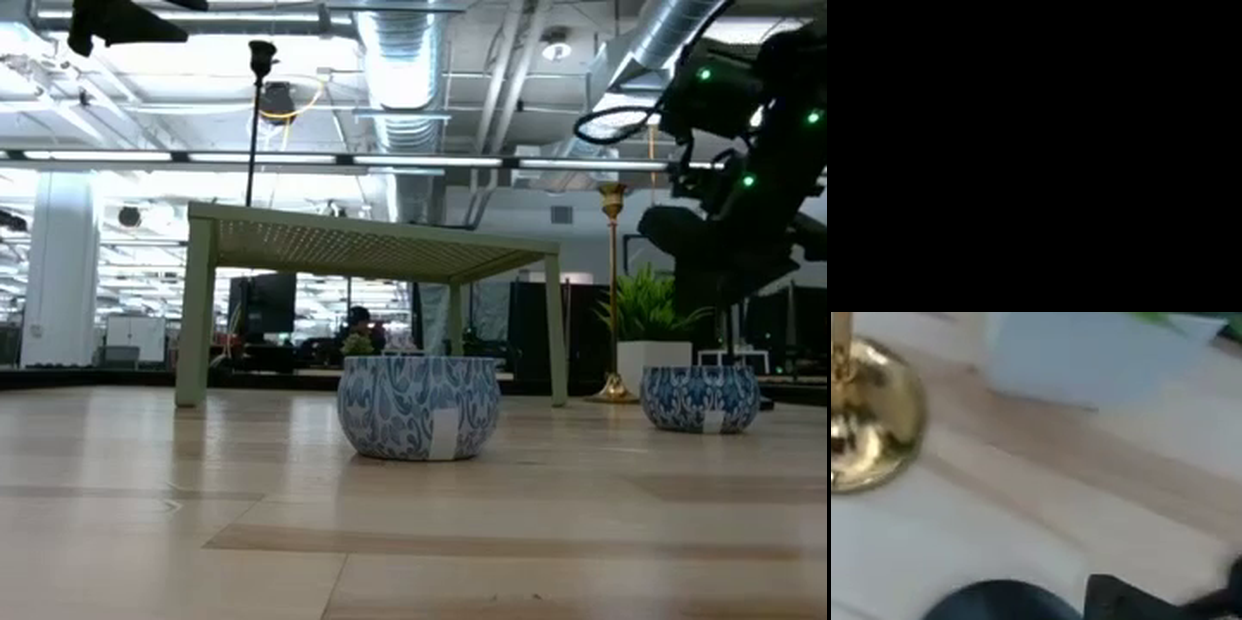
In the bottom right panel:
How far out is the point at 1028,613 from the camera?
196mm

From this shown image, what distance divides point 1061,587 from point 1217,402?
0.111 meters

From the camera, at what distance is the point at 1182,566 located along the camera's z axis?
0.773 feet

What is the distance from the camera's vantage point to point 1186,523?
24.4cm

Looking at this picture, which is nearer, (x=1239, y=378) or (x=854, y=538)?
(x=854, y=538)

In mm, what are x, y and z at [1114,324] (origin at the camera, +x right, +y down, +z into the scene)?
(22, -42, 190)

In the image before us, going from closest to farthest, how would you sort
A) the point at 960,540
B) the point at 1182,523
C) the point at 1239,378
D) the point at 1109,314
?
the point at 1109,314, the point at 960,540, the point at 1182,523, the point at 1239,378

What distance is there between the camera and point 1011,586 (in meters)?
0.202

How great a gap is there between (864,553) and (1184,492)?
0.126 m

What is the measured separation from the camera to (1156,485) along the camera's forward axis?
9.74 inches

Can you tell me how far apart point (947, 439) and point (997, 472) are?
0.023 meters

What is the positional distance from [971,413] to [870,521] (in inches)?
2.39

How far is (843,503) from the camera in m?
0.204

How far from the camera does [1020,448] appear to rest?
0.236m

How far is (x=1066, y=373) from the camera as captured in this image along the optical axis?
222 millimetres

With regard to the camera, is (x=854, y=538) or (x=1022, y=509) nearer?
(x=854, y=538)

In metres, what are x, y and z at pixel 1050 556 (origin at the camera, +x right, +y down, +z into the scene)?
(0.004, 0.033, 0.220)

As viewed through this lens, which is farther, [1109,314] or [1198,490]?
[1198,490]

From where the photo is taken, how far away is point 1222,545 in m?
0.245

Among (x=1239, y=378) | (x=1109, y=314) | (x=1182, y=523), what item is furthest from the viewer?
(x=1239, y=378)

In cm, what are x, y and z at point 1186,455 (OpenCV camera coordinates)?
(5.7, -0.4, 25.8)

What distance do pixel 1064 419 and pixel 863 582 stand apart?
10.5 cm

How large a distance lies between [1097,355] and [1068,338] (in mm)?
14
